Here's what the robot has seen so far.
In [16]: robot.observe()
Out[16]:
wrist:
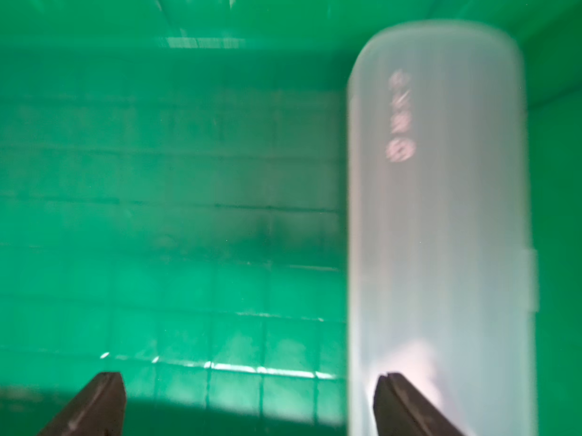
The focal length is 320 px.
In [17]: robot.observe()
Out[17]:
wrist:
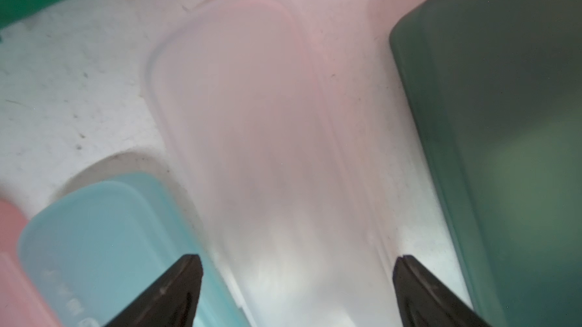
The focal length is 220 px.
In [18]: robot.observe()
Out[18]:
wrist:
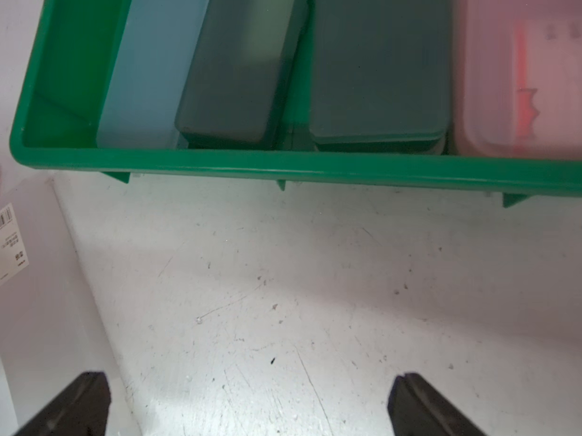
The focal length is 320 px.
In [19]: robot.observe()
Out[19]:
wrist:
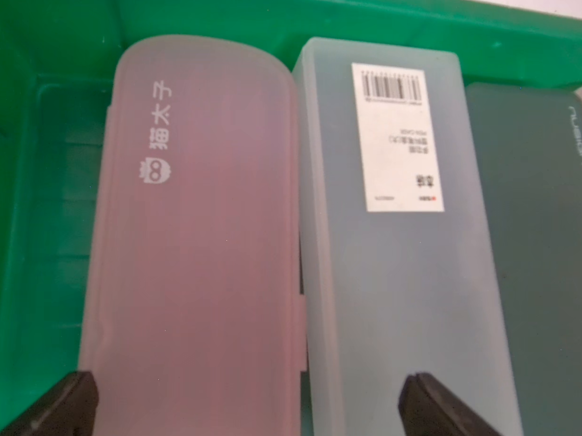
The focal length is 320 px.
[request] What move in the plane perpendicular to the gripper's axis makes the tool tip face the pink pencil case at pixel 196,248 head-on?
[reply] left 0.9 inches, then up 1.2 inches
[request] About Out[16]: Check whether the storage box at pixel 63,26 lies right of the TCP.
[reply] nope
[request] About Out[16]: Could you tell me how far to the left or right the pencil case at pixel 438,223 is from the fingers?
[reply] right 3.2 inches
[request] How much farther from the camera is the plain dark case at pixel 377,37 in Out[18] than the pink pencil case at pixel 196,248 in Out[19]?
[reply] 2.9 inches
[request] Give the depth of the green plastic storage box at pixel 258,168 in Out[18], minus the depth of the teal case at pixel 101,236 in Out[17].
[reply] 2.4 inches
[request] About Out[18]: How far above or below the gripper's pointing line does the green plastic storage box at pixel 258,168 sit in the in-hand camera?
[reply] up 1.3 inches
